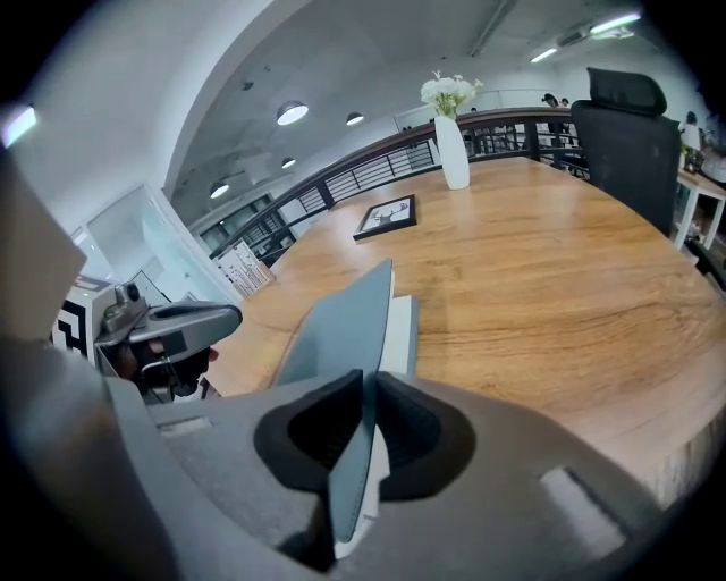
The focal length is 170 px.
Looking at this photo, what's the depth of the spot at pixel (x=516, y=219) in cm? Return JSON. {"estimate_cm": 22.9}
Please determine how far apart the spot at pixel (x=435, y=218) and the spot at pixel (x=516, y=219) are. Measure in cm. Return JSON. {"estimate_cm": 15.9}
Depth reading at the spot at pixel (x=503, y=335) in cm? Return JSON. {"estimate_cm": 12.8}
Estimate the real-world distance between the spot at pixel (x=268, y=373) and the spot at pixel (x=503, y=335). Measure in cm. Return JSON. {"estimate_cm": 28.1}
